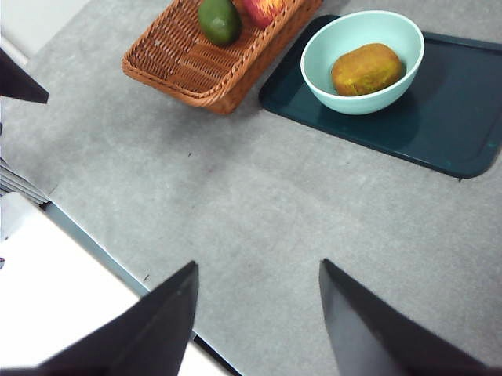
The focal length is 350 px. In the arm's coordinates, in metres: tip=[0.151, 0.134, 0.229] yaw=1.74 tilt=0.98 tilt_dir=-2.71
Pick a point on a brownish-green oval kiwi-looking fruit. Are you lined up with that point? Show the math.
Brownish-green oval kiwi-looking fruit: at (366, 70)
Where the gripper would land, going straight down: (348, 351)
Gap right in the image ≈ 0.058 m
Gap up in the image ≈ 0.253 m
Image right, in the arm's axes = (cos(yaw), sin(yaw)) = (cos(1.74), sin(1.74)) = (-0.168, 0.986)
Image up, in the arm's axes = (-sin(yaw), cos(yaw)) = (-0.986, -0.168)
Move = gap right × image right + gap up × image up = 0.058 × (-0.168, 0.986) + 0.253 × (-0.986, -0.168) = (-0.259, 0.015) m
Goal = tip + move = (0.151, 0.134) + (-0.259, 0.015) = (-0.108, 0.149) m
Distance to move = √((-0.259)² + 0.015²) = 0.259 m
Lined up (within 0.02 m)? 0.259 ≥ 0.02, so no
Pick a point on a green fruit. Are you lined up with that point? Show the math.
Green fruit: at (220, 20)
Where the gripper would land, going straight down: (348, 351)
Gap right in the image ≈ -0.105 m
Gap up in the image ≈ 0.398 m
Image right, in the arm's axes = (cos(yaw), sin(yaw)) = (cos(1.74), sin(1.74)) = (-0.168, 0.986)
Image up, in the arm's axes = (-sin(yaw), cos(yaw)) = (-0.986, -0.168)
Move = gap right × image right + gap up × image up = -0.105 × (-0.168, 0.986) + 0.398 × (-0.986, -0.168) = (-0.375, -0.170) m
Goal = tip + move = (0.151, 0.134) + (-0.375, -0.170) = (-0.224, -0.036) m
Distance to move = √((-0.375)² + (-0.170)²) = 0.412 m
Lined up (within 0.02 m)? 0.412 ≥ 0.02, so no
